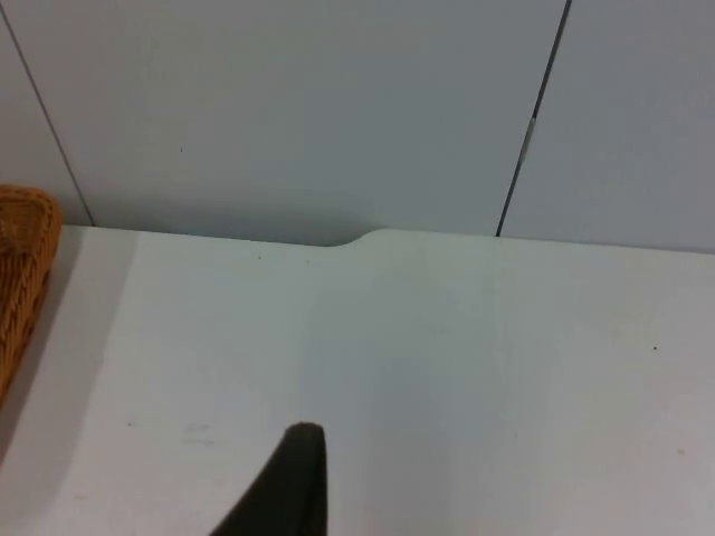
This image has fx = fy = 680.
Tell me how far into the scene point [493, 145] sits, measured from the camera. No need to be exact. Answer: approx. 56 cm
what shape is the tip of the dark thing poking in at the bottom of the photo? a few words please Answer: narrow with a rounded end
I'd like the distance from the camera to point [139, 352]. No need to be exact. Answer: approx. 57 cm
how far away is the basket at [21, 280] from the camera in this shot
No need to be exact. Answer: approx. 55 cm
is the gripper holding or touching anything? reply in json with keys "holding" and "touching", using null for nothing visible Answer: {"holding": null, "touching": null}
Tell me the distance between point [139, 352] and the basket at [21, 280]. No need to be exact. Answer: approx. 11 cm
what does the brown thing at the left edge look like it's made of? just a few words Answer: woven wicker or rattan
